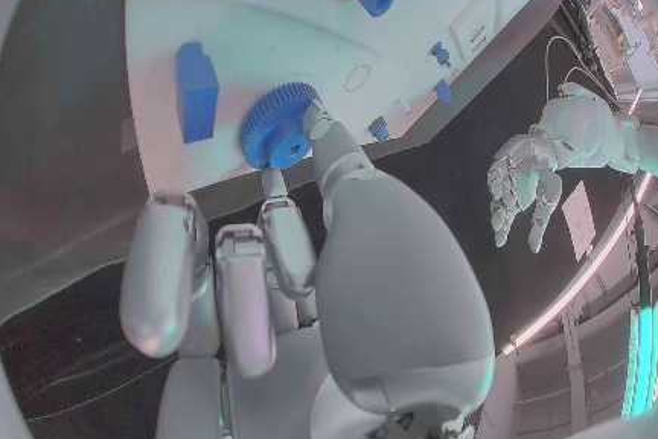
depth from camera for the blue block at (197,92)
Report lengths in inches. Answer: I'd estimate 2.2 inches.
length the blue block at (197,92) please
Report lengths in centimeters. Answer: It measures roughly 3.1 centimeters.
